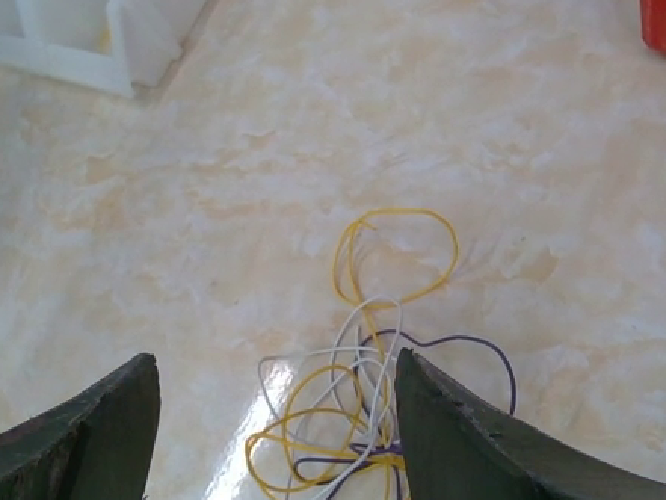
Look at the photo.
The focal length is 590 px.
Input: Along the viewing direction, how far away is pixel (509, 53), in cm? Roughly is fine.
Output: 38 centimeters
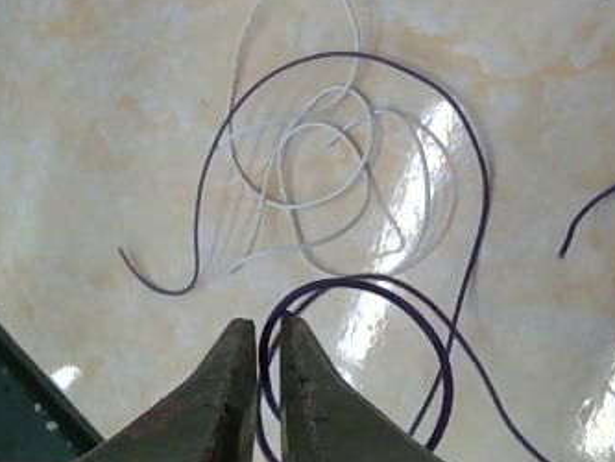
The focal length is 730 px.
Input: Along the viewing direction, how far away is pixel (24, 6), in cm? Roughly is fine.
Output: 47 centimeters
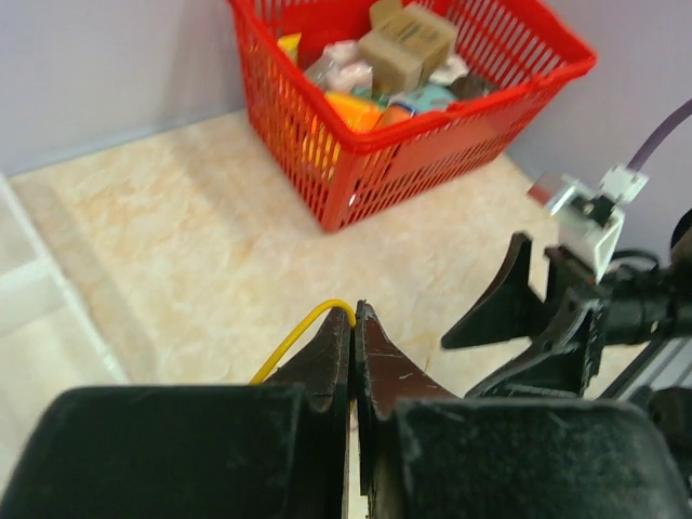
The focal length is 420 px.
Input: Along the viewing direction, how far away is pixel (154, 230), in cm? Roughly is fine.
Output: 58 centimeters
